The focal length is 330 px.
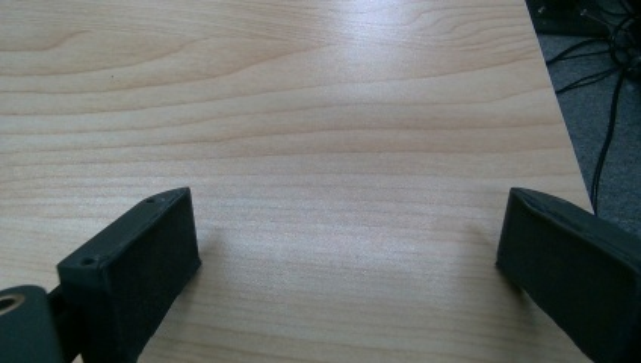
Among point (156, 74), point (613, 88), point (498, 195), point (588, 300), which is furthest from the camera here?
point (613, 88)

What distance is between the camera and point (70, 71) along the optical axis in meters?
0.133

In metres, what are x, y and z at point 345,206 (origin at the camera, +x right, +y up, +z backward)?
(0.008, -0.008, -0.108)

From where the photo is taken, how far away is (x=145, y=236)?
0.065m

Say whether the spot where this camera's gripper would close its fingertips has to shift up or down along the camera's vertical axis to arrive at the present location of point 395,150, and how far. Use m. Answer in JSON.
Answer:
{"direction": "up", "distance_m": 0.018}

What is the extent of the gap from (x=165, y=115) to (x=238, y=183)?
0.138 feet

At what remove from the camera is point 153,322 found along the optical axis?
0.067 meters

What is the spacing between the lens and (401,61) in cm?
13.8

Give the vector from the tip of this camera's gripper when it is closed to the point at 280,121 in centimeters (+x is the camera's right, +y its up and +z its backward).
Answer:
(-2.4, 2.9, -1.1)

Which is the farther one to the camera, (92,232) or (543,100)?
(543,100)

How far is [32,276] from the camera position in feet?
0.317

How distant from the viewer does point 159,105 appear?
12.6cm

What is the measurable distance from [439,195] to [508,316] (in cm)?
4.0

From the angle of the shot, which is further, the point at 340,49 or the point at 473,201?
the point at 340,49

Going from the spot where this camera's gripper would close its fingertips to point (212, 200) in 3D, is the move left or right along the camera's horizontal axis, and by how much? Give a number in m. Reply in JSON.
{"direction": "left", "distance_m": 0.044}

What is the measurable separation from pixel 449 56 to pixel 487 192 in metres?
0.063

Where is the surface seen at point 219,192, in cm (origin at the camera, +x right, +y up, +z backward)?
(-3.3, -0.4, -11.0)

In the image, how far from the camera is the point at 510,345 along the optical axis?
3.52 inches

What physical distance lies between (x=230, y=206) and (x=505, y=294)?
88 millimetres

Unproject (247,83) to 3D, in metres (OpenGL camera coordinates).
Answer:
(-0.029, 0.039, -0.131)

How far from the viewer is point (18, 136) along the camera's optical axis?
119 millimetres

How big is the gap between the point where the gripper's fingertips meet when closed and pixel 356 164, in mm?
13

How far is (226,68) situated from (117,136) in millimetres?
49

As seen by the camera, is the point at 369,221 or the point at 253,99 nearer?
the point at 369,221

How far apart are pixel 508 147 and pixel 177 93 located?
12.7cm

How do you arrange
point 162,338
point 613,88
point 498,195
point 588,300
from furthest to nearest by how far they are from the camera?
point 613,88 > point 498,195 > point 162,338 > point 588,300

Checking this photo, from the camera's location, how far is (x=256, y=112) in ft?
0.410
